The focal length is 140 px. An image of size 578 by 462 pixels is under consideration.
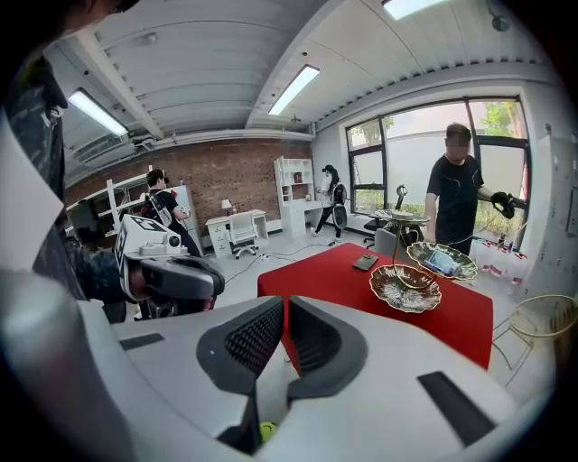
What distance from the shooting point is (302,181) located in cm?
367.1

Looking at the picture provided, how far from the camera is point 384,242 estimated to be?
0.956m

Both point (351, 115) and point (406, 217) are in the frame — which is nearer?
point (406, 217)

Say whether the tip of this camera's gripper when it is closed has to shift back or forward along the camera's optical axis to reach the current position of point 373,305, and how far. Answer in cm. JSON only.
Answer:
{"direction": "forward", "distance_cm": 25.7}

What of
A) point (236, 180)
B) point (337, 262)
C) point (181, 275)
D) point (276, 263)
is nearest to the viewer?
point (181, 275)

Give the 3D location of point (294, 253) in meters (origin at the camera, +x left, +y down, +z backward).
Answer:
(-0.138, 0.461, -2.519)

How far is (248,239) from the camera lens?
250.4 cm

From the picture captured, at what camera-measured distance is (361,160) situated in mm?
2802

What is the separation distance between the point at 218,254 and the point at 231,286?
1082 millimetres

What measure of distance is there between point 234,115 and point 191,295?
11.235 feet

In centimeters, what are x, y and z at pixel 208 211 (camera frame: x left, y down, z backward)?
(185.4, -39.7, -291.0)

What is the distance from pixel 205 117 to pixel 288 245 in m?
3.233

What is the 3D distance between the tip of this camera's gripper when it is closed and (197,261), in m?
0.124

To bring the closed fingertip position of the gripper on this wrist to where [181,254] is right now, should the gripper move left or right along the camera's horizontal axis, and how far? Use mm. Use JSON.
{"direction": "left", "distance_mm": 157}

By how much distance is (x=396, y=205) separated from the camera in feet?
5.687

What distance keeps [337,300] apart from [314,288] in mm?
101

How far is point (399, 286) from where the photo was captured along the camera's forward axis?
0.381 meters

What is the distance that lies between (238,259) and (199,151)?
2.600m

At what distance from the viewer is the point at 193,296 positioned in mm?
111

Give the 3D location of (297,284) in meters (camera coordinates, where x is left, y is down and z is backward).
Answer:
(-0.041, 0.228, -0.528)

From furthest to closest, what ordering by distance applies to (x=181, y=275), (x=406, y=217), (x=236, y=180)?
(x=236, y=180) → (x=406, y=217) → (x=181, y=275)

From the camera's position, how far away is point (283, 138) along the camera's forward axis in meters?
3.212

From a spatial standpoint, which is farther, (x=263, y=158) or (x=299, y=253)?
(x=263, y=158)

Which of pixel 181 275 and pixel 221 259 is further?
pixel 221 259

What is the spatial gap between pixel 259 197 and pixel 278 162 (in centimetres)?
98.1

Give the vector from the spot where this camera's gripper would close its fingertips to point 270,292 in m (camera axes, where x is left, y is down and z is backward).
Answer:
(0.059, 0.195, -0.387)

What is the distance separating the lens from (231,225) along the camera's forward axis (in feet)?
7.430
